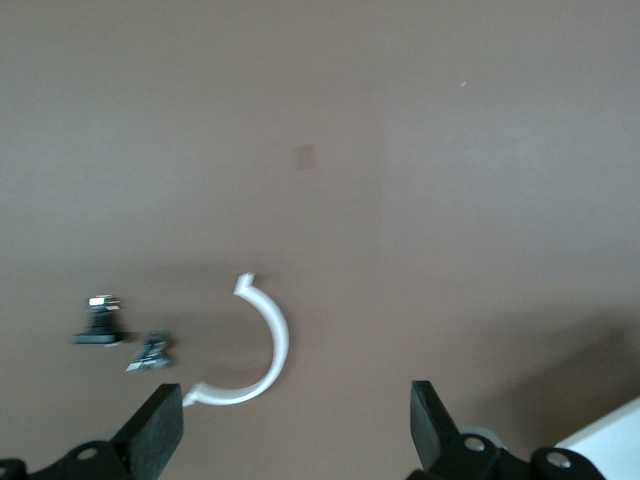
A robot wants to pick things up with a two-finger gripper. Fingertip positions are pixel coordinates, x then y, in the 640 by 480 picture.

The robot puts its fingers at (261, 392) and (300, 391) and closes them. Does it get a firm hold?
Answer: No

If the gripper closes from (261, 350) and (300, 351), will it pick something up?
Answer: Yes

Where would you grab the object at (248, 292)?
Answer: [[264, 360], [287, 371]]

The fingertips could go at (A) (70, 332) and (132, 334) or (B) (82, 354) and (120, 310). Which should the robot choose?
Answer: A

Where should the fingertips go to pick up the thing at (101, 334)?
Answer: [[71, 333], [131, 332]]

